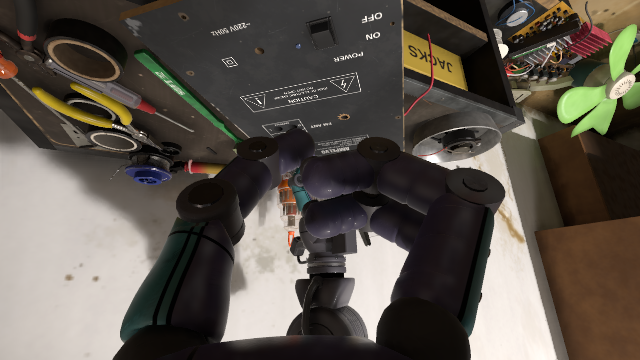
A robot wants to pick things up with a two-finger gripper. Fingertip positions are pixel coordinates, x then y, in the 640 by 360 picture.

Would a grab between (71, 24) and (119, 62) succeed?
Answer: No

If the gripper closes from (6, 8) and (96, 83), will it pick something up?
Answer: No

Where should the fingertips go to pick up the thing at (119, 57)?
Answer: [[37, 4], [126, 80]]

